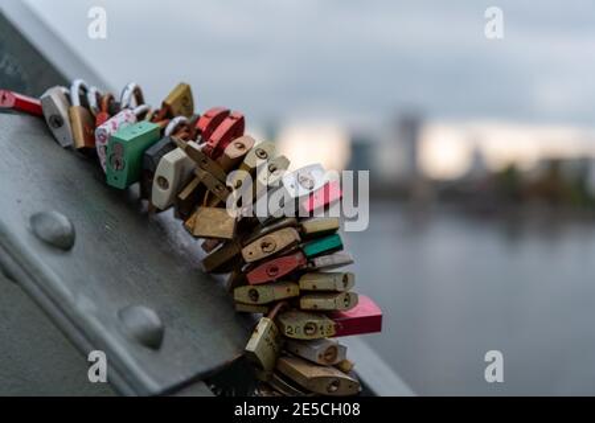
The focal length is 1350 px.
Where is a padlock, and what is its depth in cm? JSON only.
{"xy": [317, 377], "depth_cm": 73.9}
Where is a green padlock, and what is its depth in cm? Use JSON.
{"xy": [128, 152], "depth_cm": 76.1}
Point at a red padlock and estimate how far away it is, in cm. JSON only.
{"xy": [277, 269], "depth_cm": 75.0}
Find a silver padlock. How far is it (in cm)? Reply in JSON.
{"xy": [57, 114], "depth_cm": 78.7}
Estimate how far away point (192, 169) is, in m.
0.765
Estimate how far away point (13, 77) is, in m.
0.900
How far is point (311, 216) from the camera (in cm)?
76.0
